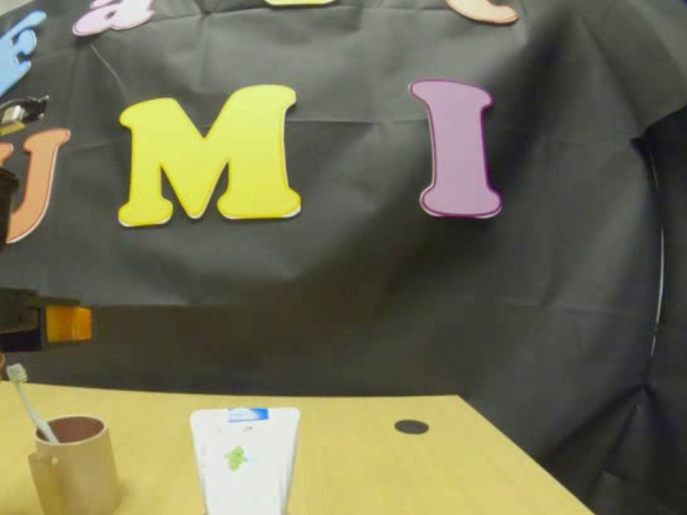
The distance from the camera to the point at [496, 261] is 67 centimetres.
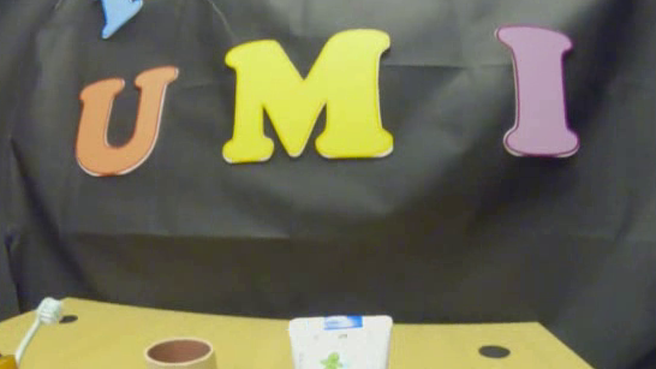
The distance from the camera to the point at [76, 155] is 88 centimetres.
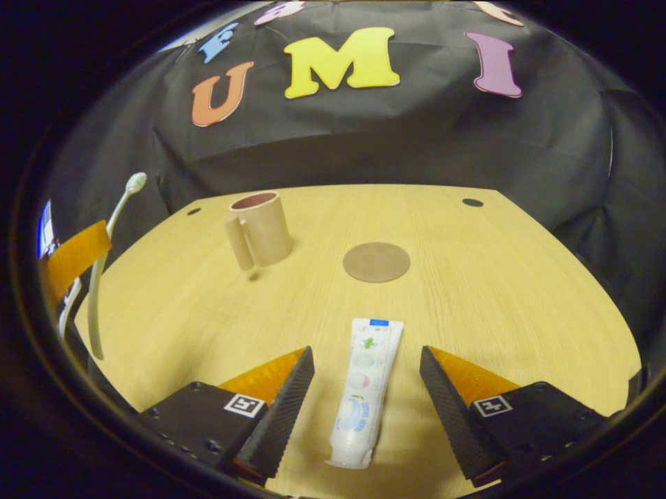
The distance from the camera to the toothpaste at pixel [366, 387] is 13 centimetres.
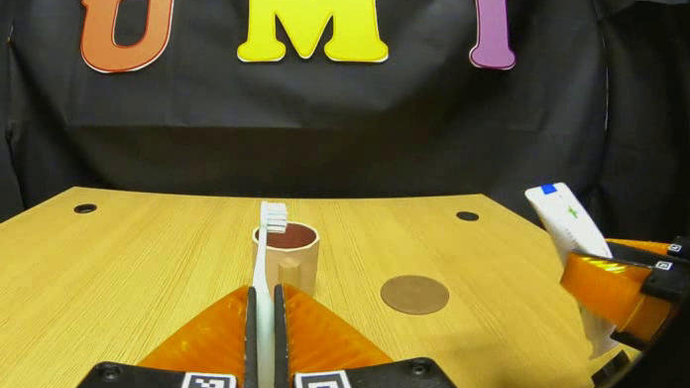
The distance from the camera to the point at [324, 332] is 11 centimetres.
